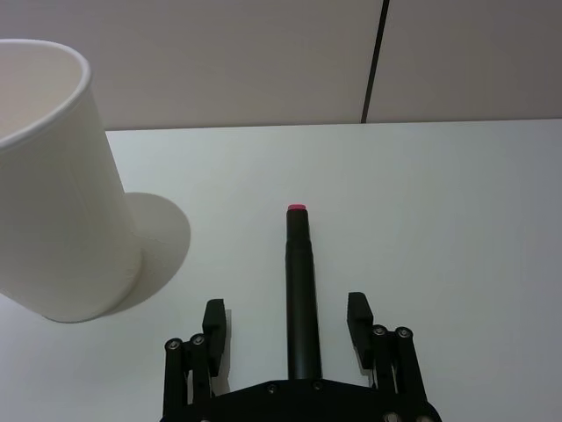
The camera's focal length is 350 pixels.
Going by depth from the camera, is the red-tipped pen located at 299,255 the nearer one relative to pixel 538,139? yes
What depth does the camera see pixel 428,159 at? About 264 millimeters from the camera.
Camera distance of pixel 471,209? 233 millimeters.
